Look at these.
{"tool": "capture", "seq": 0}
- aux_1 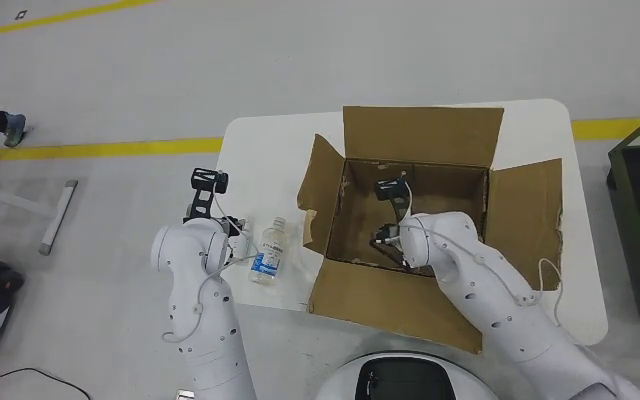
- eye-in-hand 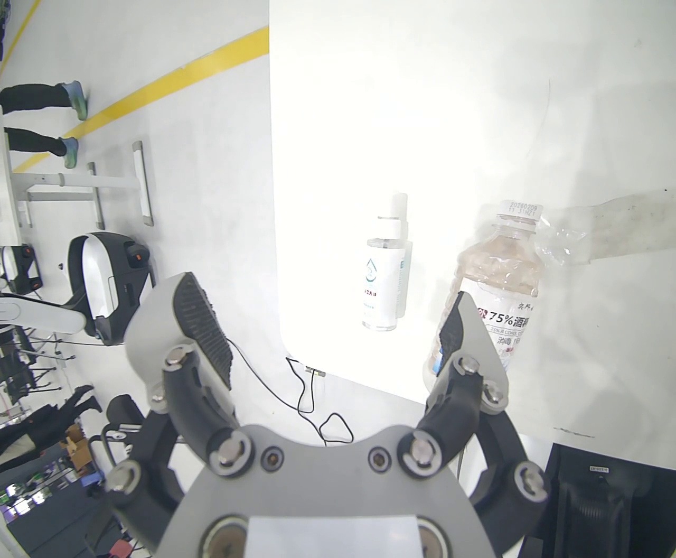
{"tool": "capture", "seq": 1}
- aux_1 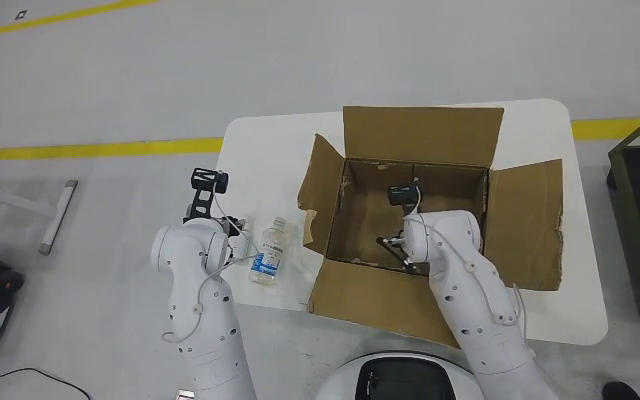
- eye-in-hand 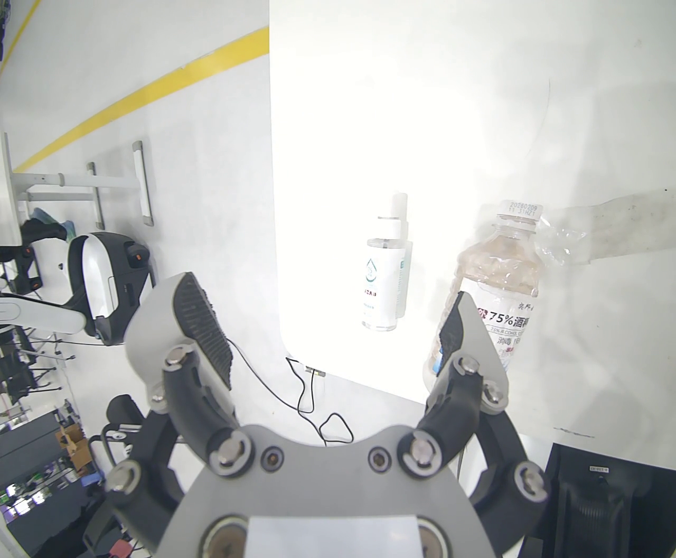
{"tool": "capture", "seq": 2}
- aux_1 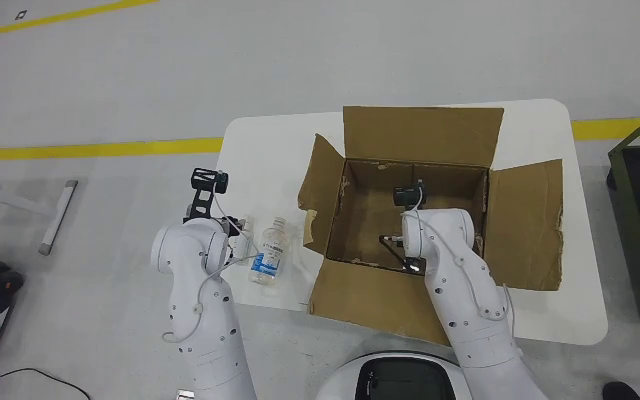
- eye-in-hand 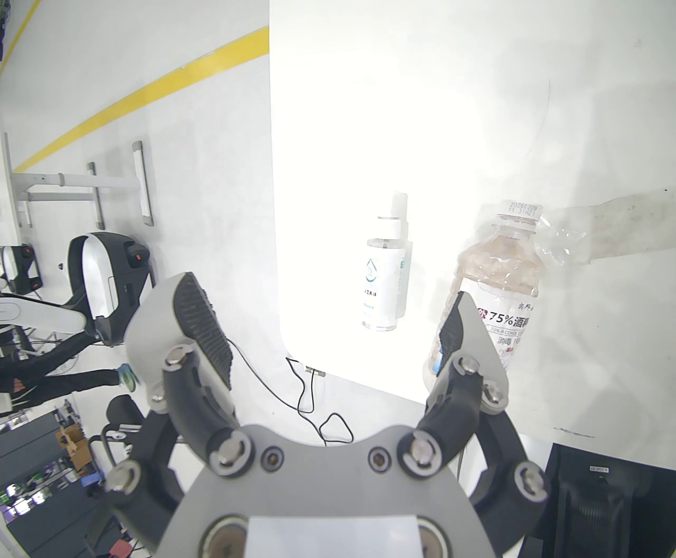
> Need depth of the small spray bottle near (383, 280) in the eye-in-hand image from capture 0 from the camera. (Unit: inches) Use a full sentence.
The distance between the lens and the small spray bottle near (383, 280) in the eye-in-hand image from capture 0 is 9.9 inches.
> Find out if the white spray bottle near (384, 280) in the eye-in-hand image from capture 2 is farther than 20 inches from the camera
No
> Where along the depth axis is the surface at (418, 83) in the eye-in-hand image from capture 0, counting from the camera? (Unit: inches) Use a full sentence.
The distance from the camera to the surface at (418, 83) in the eye-in-hand image from capture 0 comes out to 9.0 inches.
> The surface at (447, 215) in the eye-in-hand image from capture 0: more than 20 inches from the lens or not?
No
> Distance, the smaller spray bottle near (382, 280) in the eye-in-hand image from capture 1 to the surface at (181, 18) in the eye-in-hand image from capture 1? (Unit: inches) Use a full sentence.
The direct distance between the smaller spray bottle near (382, 280) in the eye-in-hand image from capture 1 and the surface at (181, 18) in the eye-in-hand image from capture 1 works out to 67.2 inches.
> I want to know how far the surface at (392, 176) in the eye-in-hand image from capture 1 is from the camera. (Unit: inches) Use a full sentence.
The estimated depth of the surface at (392, 176) in the eye-in-hand image from capture 1 from the camera is 10.2 inches.
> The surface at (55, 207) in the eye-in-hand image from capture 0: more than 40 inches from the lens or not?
Yes
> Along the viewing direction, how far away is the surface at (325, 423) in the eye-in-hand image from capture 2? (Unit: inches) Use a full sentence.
The surface at (325, 423) in the eye-in-hand image from capture 2 lies at roughly 48.1 inches from the camera.
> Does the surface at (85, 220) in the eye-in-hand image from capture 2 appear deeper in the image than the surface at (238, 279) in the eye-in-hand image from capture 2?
Yes
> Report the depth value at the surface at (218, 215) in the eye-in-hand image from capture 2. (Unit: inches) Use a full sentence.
The camera is separated from the surface at (218, 215) in the eye-in-hand image from capture 2 by 49.3 inches.
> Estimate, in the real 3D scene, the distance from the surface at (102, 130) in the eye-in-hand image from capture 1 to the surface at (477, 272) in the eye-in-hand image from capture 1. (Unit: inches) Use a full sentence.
The surface at (102, 130) in the eye-in-hand image from capture 1 and the surface at (477, 272) in the eye-in-hand image from capture 1 sit about 94.0 inches from each other.
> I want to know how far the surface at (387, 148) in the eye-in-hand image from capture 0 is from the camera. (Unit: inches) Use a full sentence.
Measured from the camera, the surface at (387, 148) in the eye-in-hand image from capture 0 is 10.0 inches away.
